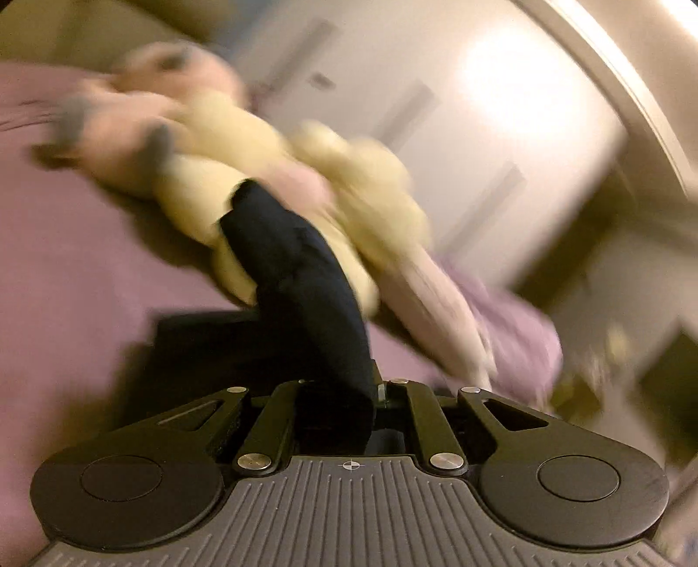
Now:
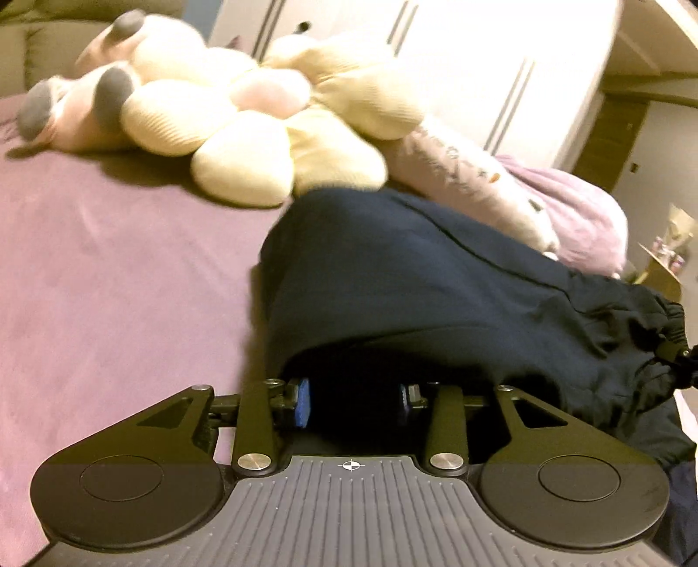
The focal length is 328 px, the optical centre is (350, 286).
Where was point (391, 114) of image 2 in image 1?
[389, 248]
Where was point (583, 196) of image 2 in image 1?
[525, 328]
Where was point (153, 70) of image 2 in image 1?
[197, 133]
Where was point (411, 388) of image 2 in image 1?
on the gripper
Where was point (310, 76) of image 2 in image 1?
[330, 180]
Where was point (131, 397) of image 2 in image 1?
hidden
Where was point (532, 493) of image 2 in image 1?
on the gripper
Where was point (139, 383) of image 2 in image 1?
hidden
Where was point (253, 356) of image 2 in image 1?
hidden
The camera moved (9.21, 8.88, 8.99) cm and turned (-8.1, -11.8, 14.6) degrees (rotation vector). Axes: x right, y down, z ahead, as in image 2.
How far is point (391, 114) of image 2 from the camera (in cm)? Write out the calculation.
Match in image 1: (389, 248)
Lens distortion: too large to triangulate
Depth by eye ≈ 46.0 cm
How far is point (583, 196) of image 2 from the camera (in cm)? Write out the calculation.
Match in image 1: (525, 328)
Lens distortion: too large to triangulate
Depth by eye ≈ 67.8 cm
